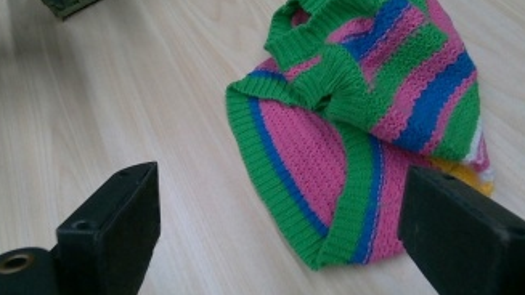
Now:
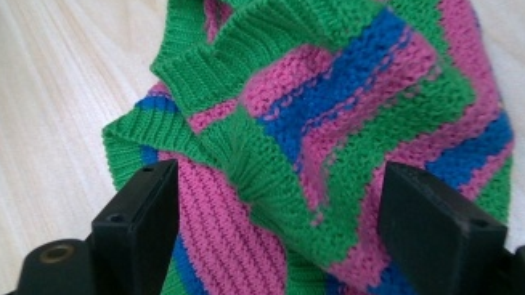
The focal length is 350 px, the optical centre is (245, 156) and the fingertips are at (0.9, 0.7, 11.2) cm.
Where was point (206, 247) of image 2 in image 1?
[293, 150]
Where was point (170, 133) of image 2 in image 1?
[269, 88]
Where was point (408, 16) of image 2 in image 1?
out of view
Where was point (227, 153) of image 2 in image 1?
[310, 86]
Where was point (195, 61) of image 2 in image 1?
[295, 35]
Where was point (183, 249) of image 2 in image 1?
[277, 154]
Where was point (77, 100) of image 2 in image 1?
[204, 79]
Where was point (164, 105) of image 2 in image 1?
[265, 74]
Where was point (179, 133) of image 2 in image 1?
[274, 88]
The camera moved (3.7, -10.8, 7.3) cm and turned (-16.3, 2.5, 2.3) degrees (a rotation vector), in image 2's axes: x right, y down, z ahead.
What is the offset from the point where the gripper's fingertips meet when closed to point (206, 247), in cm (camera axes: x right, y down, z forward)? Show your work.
Same point in image 1: (293, 150)
Lens distortion: small
Corrected for the turn = (293, 150) rotated by (16.3, -2.5, -2.3) degrees = (277, 46)
Disparity in y = 46 - 247 = -201 px
Pixels from centre = 46 - 156 = -110 px
Depth = (focal length * move down - pixels from centre * move ahead) / disparity = (350 * (-10.8) - (-110) * 7.3) / (-201) = (-3780 - (-803)) / (-201) = -2977 / (-201) = 14.8 cm
Right of the camera = (x - centre x) * depth / focal length = (206 - 245) * 14.8 / 350 = -1.6 cm
Down from the camera = (y - centre y) * depth / focal length = (247 - 156) * 14.8 / 350 = 3.8 cm
From the fingertips = (right, down, depth) - fingertips = (-1.6, 3.8, 14.8) - (0.9, 0.7, 11.2) = (-2.5, 3.1, 3.6) cm
Is that point where the fingertips would close? no
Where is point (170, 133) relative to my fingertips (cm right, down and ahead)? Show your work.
Same point in image 1: (269, 88)
Lens distortion: small
Corrected for the turn = (269, 88) rotated by (16.3, -2.5, -2.3) degrees = (250, -25)
Disparity in y = -25 - 133 = -158 px
Pixels from centre = -25 - 156 = -181 px
Depth = (focal length * move down - pixels from centre * move ahead) / disparity = (350 * (-10.8) - (-181) * 7.3) / (-158) = (-3780 - (-1321.3)) / (-158) = -2458.7 / (-158) = 15.6 cm
Right of the camera = (x - centre x) * depth / focal length = (170 - 245) * 15.6 / 350 = -3.3 cm
Down from the camera = (y - centre y) * depth / focal length = (133 - 156) * 15.6 / 350 = -1.0 cm
From the fingertips = (right, down, depth) - fingertips = (-3.3, -1.0, 15.6) - (0.9, 0.7, 11.2) = (-4.2, -1.7, 4.4) cm
Is that point where the fingertips would close? no
